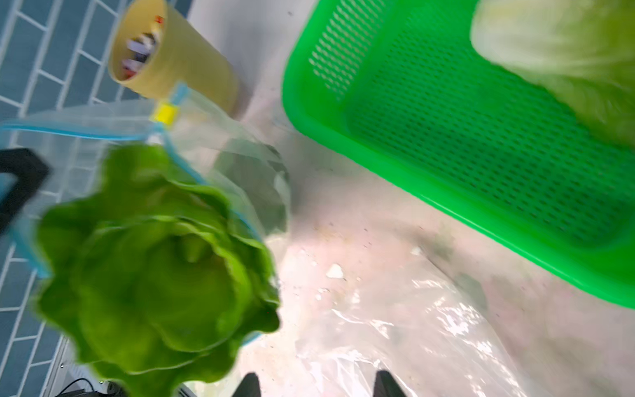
Which lies at a shorter distance from the camera: point (208, 207) or point (40, 2)?
point (208, 207)
From the camera's point of view, is point (1, 44) or point (374, 332) farther away?
point (1, 44)
Say the depth of point (298, 115). In cm, please.
about 29.8 centimeters
Looking at this photo, what's the depth of point (629, 247), in cm?
about 23.2 centimeters
